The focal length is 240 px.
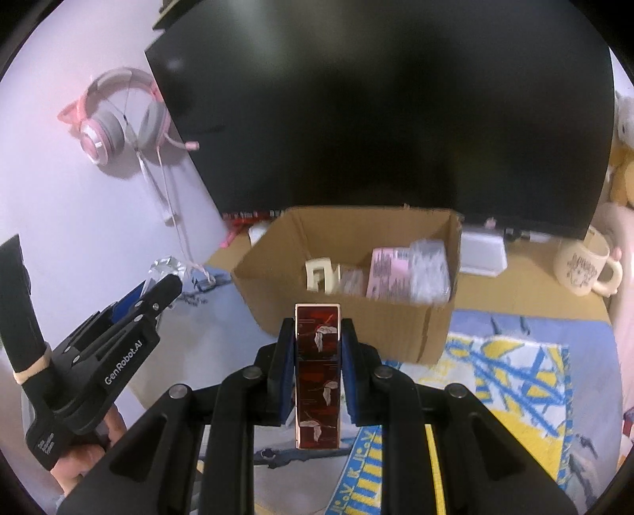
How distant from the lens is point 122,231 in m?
0.356

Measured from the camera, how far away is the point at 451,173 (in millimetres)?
229

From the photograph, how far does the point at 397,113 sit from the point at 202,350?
1.293 ft

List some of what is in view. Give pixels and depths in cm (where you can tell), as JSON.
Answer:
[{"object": "long dark red case", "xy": [318, 372], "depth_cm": 10.0}, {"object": "big black screen", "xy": [377, 111], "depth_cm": 21.2}, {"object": "dark sleeve", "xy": [20, 317]}]

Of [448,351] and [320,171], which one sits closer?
[448,351]

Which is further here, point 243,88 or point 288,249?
point 288,249

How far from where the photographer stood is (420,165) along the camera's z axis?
0.784 feet

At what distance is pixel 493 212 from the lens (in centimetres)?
23.4

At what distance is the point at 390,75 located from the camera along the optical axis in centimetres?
17.7

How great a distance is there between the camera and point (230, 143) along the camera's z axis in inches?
12.04

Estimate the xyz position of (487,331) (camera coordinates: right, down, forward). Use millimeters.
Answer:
(210, 84, 238)

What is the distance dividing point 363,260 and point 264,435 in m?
0.275

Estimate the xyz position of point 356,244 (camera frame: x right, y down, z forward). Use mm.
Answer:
(59, -28, 349)

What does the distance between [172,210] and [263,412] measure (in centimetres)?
47.4

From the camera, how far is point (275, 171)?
1.052 feet

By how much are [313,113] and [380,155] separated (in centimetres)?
9.0

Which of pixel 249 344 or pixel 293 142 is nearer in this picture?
pixel 293 142

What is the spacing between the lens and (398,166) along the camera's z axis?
0.251 meters
